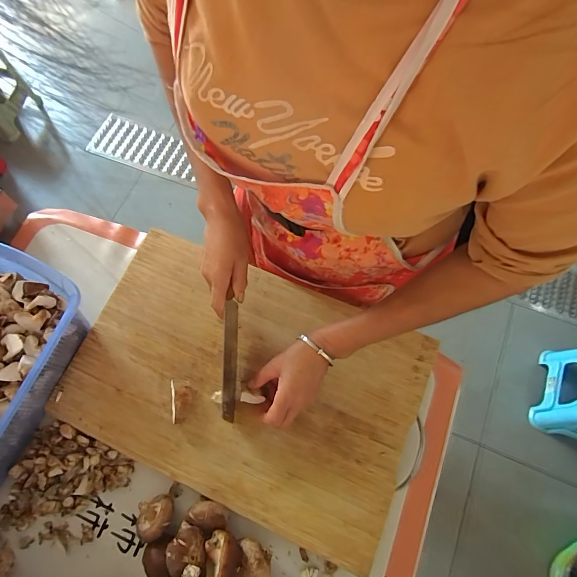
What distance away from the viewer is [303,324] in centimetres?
53.4

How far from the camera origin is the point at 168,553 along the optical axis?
36.6 centimetres

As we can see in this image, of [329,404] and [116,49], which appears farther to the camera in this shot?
[116,49]

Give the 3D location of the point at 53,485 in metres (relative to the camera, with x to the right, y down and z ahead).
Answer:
(-0.321, 0.269, 0.420)

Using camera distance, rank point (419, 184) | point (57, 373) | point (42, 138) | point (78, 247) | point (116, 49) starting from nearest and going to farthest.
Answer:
point (419, 184)
point (57, 373)
point (78, 247)
point (42, 138)
point (116, 49)

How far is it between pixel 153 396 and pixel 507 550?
136.4 centimetres

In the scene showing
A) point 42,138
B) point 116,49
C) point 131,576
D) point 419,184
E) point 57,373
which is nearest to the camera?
point 419,184

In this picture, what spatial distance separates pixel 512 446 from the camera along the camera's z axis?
136.8 cm

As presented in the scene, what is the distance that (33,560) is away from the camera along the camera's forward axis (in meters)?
0.389

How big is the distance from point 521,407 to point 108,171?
210.0 cm

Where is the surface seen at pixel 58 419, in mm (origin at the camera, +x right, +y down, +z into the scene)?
(-328, 186, 447)

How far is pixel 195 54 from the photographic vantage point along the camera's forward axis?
24.6 centimetres

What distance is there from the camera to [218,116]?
0.891ft

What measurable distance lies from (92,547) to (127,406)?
185 millimetres

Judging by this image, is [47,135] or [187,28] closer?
[187,28]

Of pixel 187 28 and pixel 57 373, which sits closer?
pixel 187 28

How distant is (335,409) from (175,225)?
3.993 feet

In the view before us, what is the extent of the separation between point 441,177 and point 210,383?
388mm

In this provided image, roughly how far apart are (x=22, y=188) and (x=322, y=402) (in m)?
1.744

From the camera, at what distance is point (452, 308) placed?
1.336ft

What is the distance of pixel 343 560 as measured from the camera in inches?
16.28

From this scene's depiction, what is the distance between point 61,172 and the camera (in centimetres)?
164.2

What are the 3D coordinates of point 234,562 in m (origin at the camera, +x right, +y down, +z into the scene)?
(-0.064, 0.318, 0.376)
